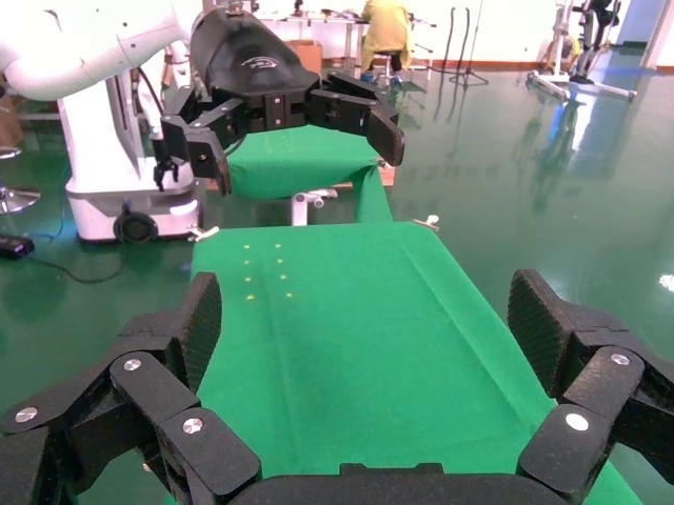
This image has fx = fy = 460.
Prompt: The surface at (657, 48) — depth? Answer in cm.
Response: About 564 cm.

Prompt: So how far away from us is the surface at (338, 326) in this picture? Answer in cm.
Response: About 83 cm.

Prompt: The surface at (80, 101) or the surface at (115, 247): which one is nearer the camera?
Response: The surface at (80, 101).

